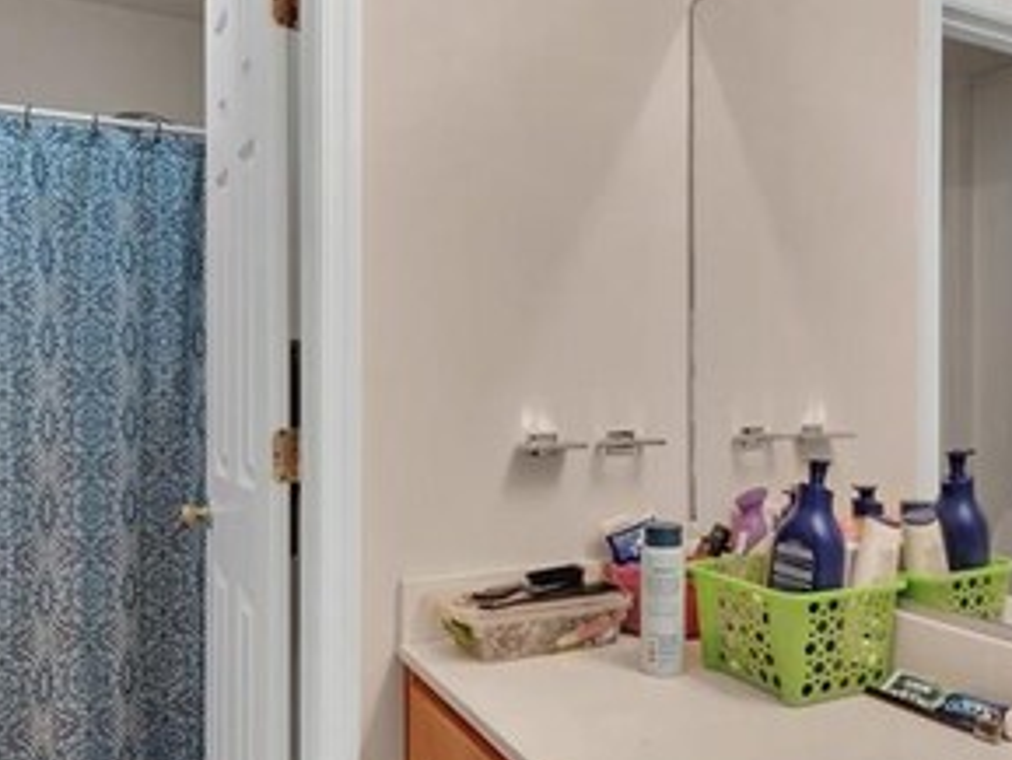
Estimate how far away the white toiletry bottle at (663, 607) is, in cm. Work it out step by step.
Edges: (664, 520), (663, 675)
Real size ~ 20.6 cm
Size in pixels = sqrt((664 - 663)**2 + (675 - 520)**2) = 155 px
Focal length ~ 910 px
Depth = focal length * real size / size in pixels = 910 * 20.6 / 155 = 120.9 cm
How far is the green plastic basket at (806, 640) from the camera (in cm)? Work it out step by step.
Edges: (696, 612), (894, 652)
Real size ~ 25.0 cm
Size in pixels = sqrt((894 - 696)**2 + (652 - 612)**2) = 202 px
Depth = focal length * real size / size in pixels = 910 * 25.0 / 202 = 112.6 cm
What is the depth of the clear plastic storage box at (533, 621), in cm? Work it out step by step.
Edges: (439, 622), (626, 615)
Real size ~ 26.4 cm
Size in pixels = sqrt((626 - 439)**2 + (622 - 615)**2) = 187 px
Depth = focal length * real size / size in pixels = 910 * 26.4 / 187 = 128.5 cm
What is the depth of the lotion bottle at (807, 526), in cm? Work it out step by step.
Edges: (811, 460), (810, 592)
Real size ~ 16.5 cm
Size in pixels = sqrt((811 - 810)**2 + (592 - 460)**2) = 132 px
Depth = focal length * real size / size in pixels = 910 * 16.5 / 132 = 113.8 cm
